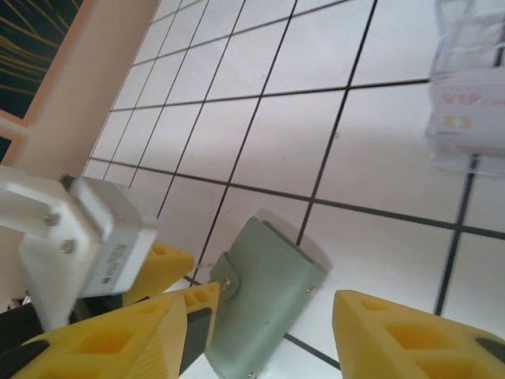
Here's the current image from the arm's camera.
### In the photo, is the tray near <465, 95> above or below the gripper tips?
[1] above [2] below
[1] above

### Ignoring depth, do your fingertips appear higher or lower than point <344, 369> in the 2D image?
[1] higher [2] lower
[1] higher

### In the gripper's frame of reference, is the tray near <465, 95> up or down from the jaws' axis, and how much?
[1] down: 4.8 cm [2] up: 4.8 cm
[2] up: 4.8 cm

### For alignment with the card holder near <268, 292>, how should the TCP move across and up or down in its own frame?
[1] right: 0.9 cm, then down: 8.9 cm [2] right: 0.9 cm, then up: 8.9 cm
[1] right: 0.9 cm, then down: 8.9 cm

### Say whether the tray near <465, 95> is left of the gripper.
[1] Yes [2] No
[2] No

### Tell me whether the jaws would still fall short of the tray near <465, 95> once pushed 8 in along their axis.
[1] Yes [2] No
[2] No

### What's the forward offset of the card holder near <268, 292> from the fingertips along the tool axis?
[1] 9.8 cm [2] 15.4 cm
[1] 9.8 cm

